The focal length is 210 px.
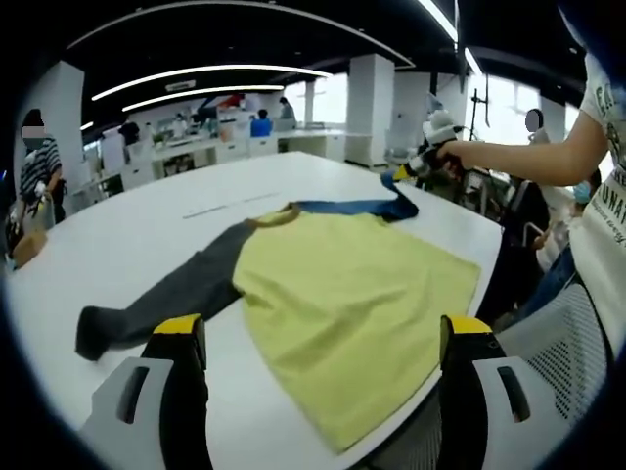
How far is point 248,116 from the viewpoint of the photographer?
7.259ft

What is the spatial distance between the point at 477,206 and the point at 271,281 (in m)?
2.13

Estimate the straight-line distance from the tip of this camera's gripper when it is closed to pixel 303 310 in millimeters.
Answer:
126

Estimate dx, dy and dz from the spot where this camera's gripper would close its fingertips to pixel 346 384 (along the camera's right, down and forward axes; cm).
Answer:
(2.7, 9.9, 3.7)

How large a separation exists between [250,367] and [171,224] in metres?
0.42

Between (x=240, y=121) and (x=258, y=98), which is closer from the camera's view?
(x=240, y=121)

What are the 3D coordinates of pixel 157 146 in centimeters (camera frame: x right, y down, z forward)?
(-382.4, -197.1, 342.0)

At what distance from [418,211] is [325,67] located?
18.943 ft

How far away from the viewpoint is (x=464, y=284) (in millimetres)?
279

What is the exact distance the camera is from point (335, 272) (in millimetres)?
307

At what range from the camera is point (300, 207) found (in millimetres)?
495

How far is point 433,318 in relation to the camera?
22.9cm

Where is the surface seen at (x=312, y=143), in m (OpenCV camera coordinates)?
(-0.152, -1.424, 3.181)

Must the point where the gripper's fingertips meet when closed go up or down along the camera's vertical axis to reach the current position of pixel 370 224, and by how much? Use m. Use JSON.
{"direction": "up", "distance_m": 0.064}

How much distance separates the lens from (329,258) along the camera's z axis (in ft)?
1.11

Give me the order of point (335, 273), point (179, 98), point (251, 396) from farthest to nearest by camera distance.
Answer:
point (179, 98), point (335, 273), point (251, 396)

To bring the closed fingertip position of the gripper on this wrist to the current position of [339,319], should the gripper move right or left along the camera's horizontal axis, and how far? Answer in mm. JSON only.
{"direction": "right", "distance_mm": 24}

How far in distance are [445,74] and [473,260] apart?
5028mm

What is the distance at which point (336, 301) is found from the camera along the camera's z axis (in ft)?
0.83

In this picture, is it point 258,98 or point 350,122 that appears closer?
point 350,122

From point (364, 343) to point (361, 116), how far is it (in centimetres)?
461.1

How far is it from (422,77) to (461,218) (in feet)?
16.18

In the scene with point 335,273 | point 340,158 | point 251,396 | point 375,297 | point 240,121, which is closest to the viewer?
point 251,396

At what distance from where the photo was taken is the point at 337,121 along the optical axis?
500.5 cm

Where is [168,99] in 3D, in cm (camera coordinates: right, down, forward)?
(-459.0, -394.0, 398.4)

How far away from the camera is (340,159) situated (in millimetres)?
3316

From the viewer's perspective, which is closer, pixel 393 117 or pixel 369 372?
pixel 369 372
